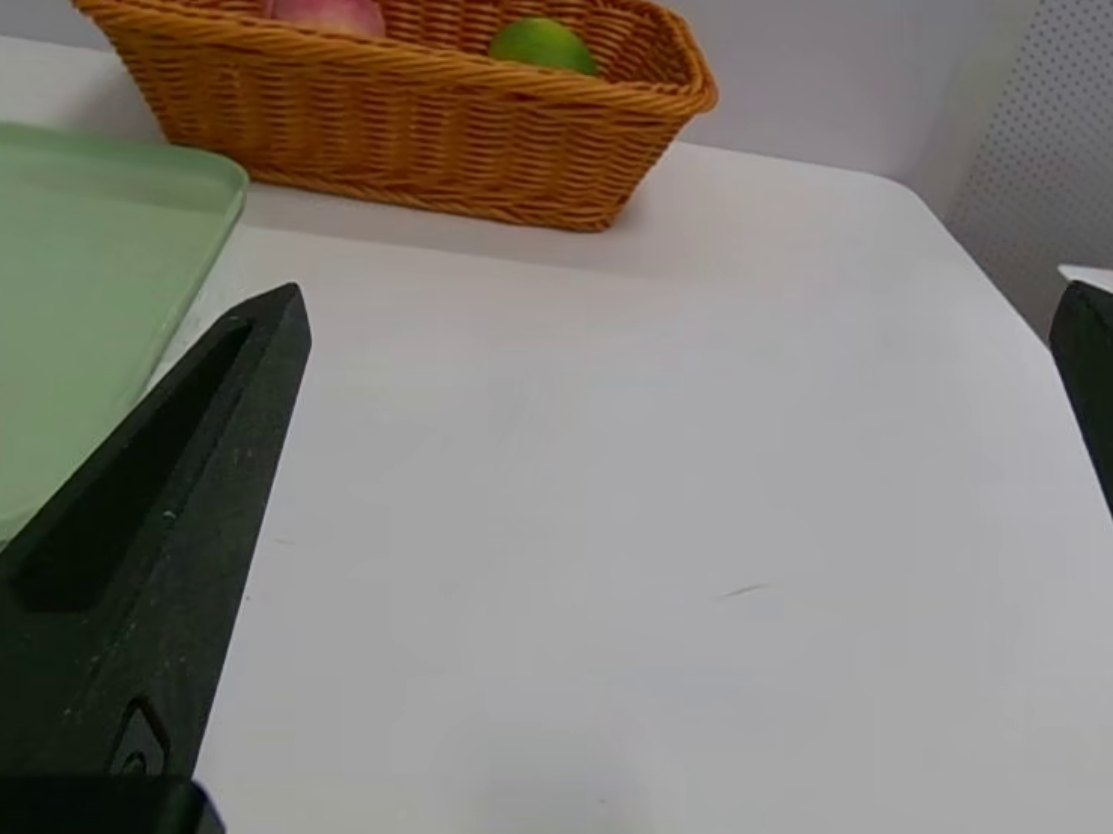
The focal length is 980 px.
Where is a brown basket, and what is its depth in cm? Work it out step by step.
Position in the image: (393, 119)
Edges: (99, 26), (680, 128)
Size in the image = √((680 − 99)² + (128 − 26)²) = 590 px
Physical size ≈ 25.8 cm
Distance = focal length × physical size ÷ size in the image = 980 × 25.8 ÷ 590 = 42.9 cm
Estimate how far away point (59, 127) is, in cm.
49.7
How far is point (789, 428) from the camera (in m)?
0.395
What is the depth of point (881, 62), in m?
0.644
